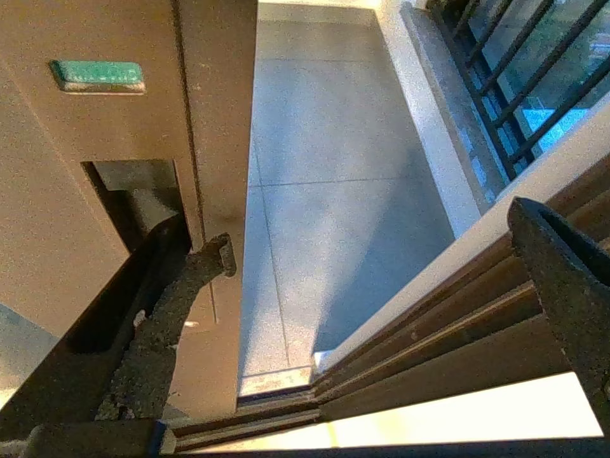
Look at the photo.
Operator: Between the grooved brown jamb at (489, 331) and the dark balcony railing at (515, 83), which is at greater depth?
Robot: dark balcony railing
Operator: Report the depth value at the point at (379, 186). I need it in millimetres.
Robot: 1487
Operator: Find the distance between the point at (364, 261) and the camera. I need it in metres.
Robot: 1.357
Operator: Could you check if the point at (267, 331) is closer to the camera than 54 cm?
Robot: no
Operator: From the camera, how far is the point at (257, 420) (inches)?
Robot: 42.2
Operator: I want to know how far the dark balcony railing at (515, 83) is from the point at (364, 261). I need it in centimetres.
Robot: 72.5
